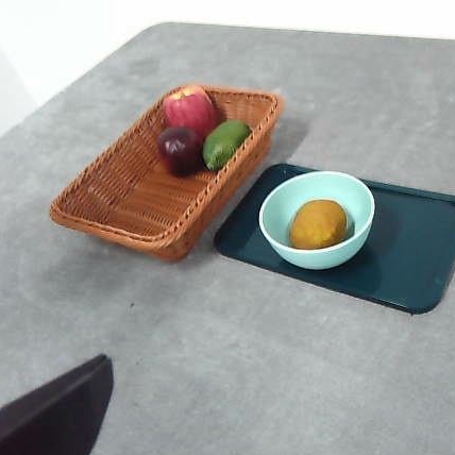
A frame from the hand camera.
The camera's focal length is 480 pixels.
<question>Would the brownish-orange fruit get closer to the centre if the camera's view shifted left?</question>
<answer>No</answer>
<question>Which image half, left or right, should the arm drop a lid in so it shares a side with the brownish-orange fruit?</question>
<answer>Right</answer>
